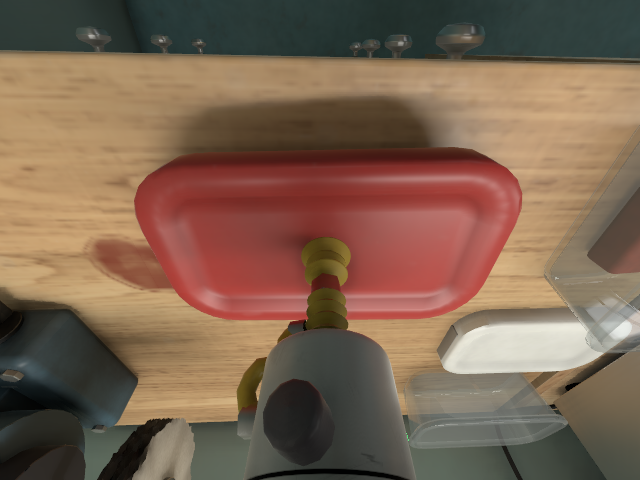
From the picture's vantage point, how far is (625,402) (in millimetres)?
275

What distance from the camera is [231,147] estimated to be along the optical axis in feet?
0.438

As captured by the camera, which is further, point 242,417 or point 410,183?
point 410,183

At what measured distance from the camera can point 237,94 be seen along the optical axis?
4.66 inches

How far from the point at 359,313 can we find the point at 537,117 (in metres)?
0.142

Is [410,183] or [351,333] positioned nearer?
[351,333]

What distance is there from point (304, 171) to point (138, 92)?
94mm

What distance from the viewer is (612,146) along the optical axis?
141 mm

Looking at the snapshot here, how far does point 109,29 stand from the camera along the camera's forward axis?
611mm

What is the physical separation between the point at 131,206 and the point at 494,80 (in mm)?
212

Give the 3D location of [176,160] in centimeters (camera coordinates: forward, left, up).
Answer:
(10.1, 5.9, 3.3)

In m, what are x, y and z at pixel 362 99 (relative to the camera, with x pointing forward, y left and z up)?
(0.122, -0.021, 0.070)

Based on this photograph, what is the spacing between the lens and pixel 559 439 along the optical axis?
15.04 inches

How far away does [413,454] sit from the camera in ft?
1.197

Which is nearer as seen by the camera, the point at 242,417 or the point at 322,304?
the point at 242,417

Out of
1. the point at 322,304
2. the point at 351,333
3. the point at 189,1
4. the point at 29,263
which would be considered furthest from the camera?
the point at 189,1

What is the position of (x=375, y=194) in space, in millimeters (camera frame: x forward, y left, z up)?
(102, -23, 19)

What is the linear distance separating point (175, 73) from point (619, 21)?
126.9 centimetres

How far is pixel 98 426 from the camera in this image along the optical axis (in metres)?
0.241

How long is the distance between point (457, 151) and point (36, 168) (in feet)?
0.710

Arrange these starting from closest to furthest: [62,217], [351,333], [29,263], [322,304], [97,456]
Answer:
[351,333], [322,304], [62,217], [29,263], [97,456]

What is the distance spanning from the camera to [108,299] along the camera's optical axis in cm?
20.5

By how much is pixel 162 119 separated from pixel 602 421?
1.751 feet
